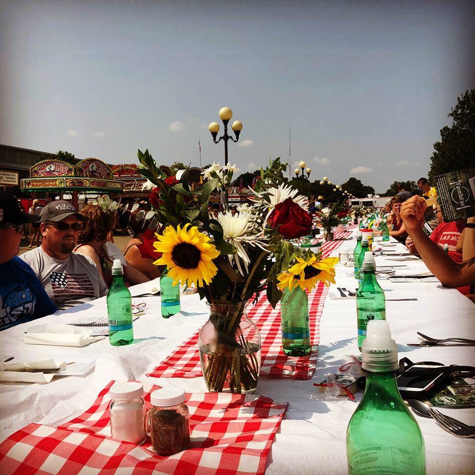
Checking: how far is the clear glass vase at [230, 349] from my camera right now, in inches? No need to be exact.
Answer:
approx. 63 inches
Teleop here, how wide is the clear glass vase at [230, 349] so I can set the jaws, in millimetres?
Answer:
approx. 149 millimetres
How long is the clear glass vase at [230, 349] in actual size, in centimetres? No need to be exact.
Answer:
approx. 22 centimetres
